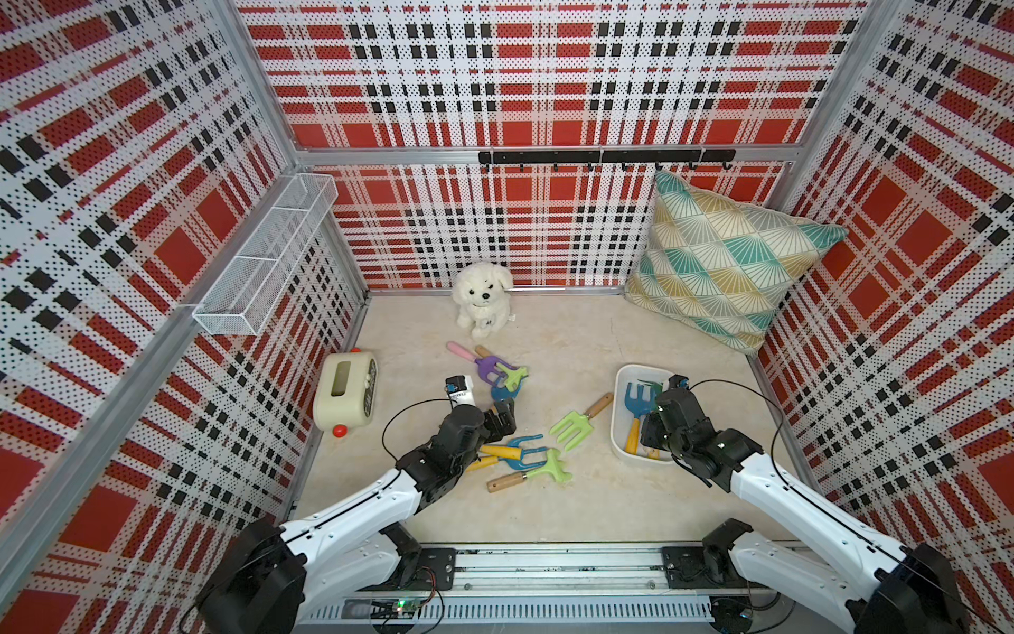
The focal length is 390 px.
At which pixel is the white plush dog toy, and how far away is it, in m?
(480, 290), 0.990 m
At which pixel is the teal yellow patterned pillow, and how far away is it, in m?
(715, 267), 0.937 m
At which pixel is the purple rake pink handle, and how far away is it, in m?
(489, 371), 1.028 m
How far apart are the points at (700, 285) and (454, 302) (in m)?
0.636
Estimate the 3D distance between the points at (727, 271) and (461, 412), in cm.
70.3
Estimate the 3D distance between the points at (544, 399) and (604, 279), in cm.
50.5
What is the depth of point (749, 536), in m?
0.641
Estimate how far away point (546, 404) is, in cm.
99.1
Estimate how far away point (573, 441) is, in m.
0.917
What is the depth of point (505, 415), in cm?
74.5
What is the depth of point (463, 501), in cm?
83.6
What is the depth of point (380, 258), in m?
1.202
